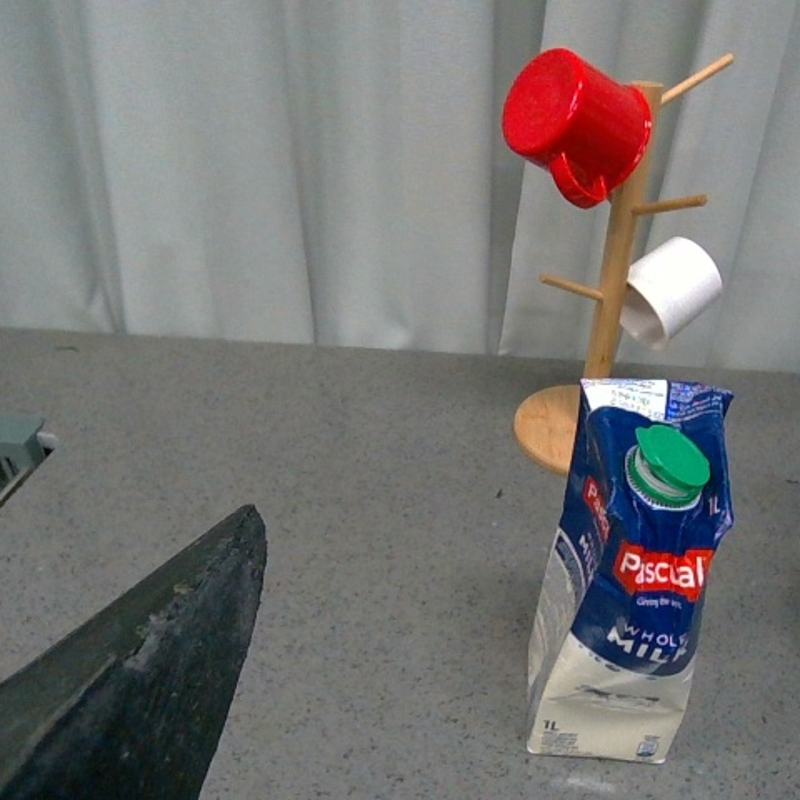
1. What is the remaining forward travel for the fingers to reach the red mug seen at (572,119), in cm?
34cm
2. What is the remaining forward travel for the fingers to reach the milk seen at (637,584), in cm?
11cm
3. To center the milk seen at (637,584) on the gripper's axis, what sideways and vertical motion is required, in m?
right 0.05m; down 0.12m
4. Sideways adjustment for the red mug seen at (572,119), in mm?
right 47mm
